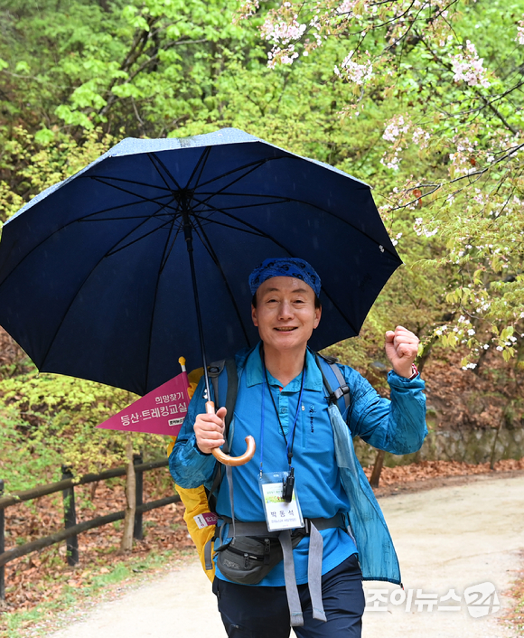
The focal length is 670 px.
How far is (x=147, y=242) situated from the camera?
2902mm

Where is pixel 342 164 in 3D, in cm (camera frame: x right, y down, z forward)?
(137, -263, 1144)

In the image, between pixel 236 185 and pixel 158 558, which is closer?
pixel 236 185

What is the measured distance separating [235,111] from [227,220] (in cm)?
941

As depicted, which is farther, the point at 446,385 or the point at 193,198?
the point at 446,385

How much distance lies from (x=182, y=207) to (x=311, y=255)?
579 mm

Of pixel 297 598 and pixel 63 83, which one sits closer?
pixel 297 598

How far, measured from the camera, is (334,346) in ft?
32.5

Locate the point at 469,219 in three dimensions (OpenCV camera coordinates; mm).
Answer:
(1442, -694, 4680)

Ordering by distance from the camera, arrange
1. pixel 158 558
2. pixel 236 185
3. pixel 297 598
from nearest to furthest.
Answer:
pixel 297 598 → pixel 236 185 → pixel 158 558

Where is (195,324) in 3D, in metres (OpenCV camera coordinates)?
(-0.30, 0.03, 3.05)

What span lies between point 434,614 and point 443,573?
1.41 m

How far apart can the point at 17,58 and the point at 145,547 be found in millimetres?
10540

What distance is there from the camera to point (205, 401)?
2.42 metres

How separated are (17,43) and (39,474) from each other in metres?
10.1

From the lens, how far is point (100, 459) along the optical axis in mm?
7836

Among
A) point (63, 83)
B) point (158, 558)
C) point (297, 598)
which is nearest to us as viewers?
point (297, 598)

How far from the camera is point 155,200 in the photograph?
272cm

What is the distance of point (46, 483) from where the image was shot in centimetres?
775

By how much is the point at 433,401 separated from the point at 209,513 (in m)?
14.4

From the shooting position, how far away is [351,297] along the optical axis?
291 centimetres

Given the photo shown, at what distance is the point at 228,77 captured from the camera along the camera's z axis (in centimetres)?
1291

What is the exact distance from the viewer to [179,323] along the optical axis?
9.96ft
